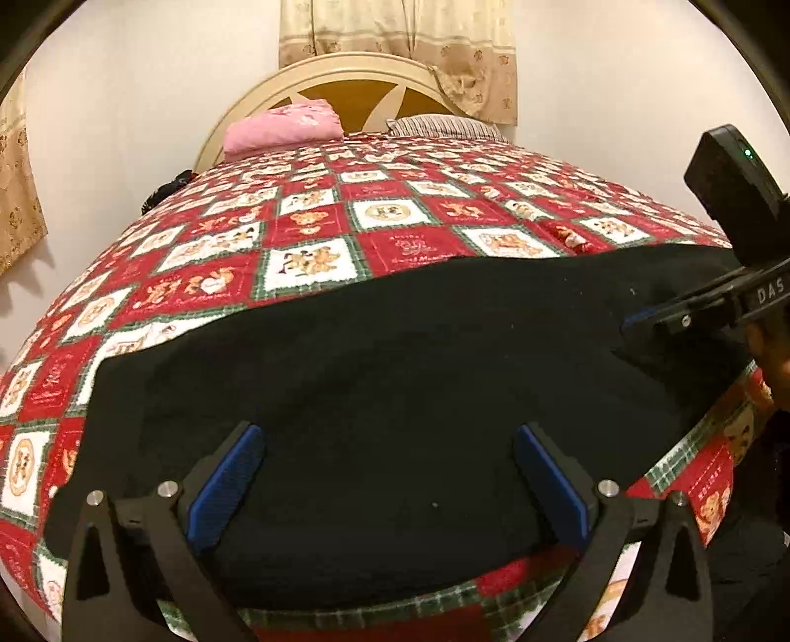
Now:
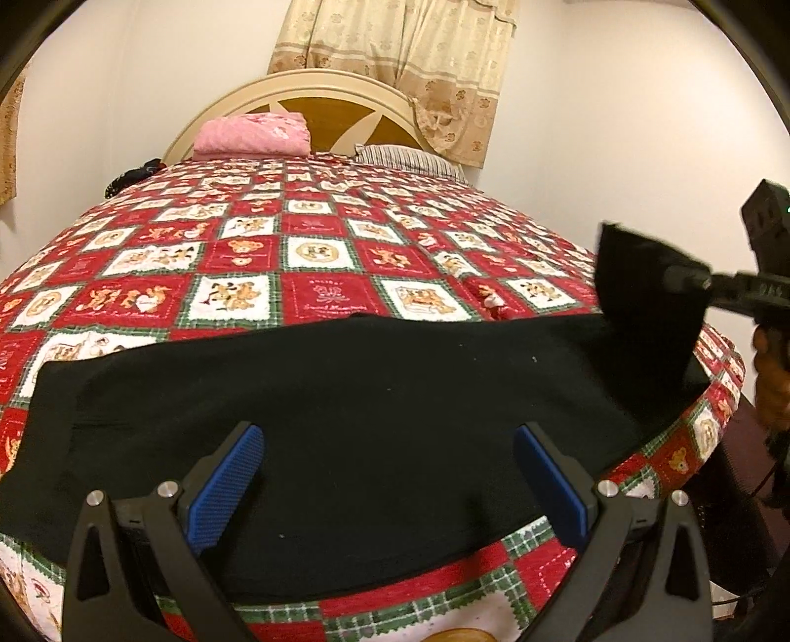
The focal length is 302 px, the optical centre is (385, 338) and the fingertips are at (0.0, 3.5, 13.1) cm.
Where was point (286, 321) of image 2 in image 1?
[376, 275]
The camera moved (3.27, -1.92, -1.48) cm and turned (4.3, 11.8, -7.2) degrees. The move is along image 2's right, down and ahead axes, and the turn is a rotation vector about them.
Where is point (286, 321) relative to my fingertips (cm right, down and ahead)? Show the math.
In image 1: (376, 275)
Lens distortion: too large to triangulate
Estimated depth ~ 23.3 cm
Right of the camera ~ -7.9 cm
Down from the camera ~ -1.4 cm
From the fingertips = (right, down, depth) - fingertips = (-7.9, -1.4, 23.3) - (0.0, 3.5, 13.1) = (-7.9, -4.9, 10.2) cm
Between the fingers? no
